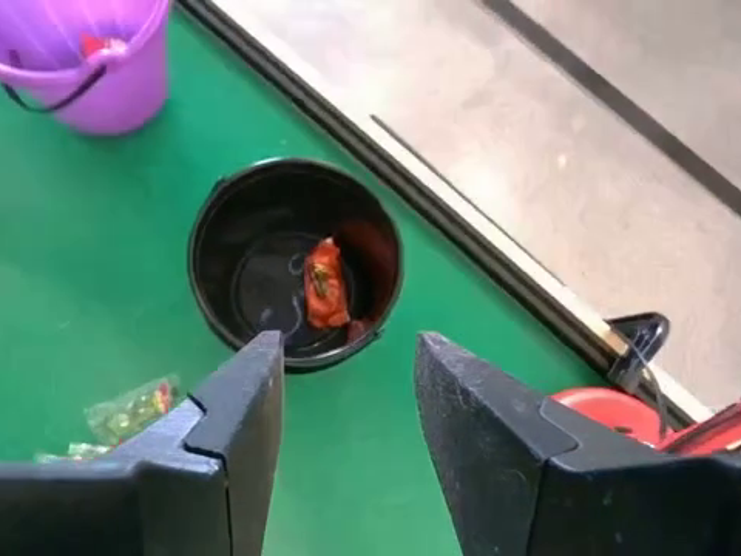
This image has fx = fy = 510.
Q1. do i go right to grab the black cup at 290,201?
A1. Nope

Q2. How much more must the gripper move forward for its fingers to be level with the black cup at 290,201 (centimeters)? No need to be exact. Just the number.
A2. 31

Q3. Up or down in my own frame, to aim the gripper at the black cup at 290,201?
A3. down

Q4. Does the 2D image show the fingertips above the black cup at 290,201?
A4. Nope

